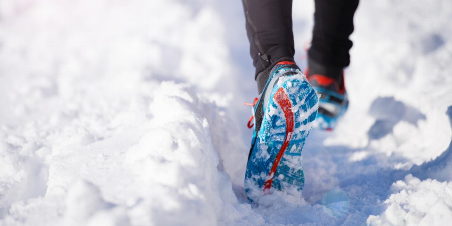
If you stretched a string from pixel (173, 175) straight to the rubber outsole near (282, 138), how long would it be, in inches? Leave out the unit. -> 9.5
Say the depth of the rubber outsole near (282, 138). (in inches) Leave out the unit. -> 28.8
Range to pixel (171, 168), in inches? Leave out the unit. -> 22.8
Depth reading at pixel (271, 23), in inches? Leave out the unit. -> 30.6
Guess how far pixel (173, 175) is from the lens. (in inches) Leave out the unit. -> 22.4
Need depth of pixel (300, 107) from the camera. (in inches) Leave out the unit. -> 28.3
distance from pixel (171, 168) to pixel (300, 107), in inches? Leave out the unit. -> 10.4
